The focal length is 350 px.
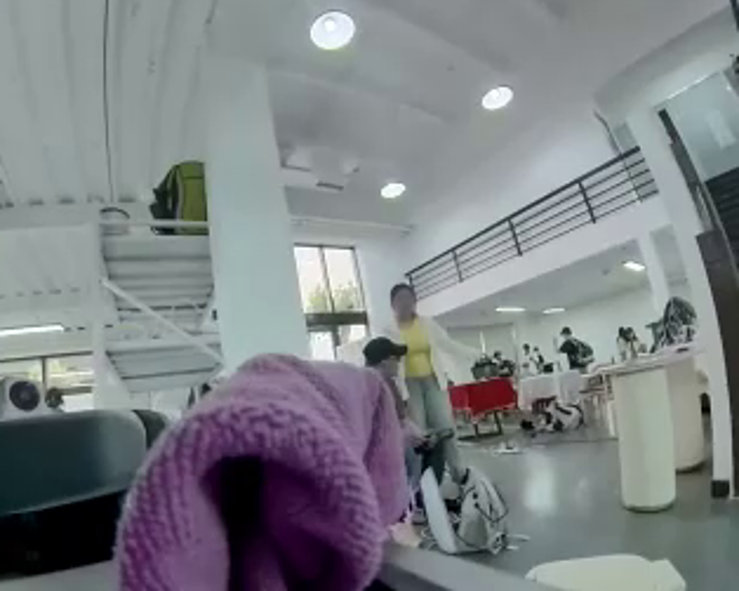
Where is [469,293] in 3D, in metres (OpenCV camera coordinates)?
(2.197, -0.081, 7.939)

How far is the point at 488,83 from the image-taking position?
5948mm

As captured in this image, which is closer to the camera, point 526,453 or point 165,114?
point 165,114

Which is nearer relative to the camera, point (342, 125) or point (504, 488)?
point (504, 488)

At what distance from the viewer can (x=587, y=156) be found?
5999mm

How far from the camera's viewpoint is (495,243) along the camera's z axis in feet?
24.645

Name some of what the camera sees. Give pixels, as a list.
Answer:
- bin (615, 585)
- cloth (257, 561)

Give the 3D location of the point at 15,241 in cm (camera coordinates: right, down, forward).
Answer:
(-311.1, -65.2, 229.2)

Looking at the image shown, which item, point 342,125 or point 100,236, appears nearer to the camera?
point 100,236

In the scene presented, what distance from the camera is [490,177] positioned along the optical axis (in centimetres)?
768.9

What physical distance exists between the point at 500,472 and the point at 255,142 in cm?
308.6

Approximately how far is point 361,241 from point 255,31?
299.13 inches

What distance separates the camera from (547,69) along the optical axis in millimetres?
5698

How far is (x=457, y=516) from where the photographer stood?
5.008 ft

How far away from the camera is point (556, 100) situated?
247.18 inches

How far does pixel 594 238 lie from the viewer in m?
5.915

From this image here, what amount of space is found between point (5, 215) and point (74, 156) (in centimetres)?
87.2

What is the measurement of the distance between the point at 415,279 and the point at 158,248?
26.591 ft
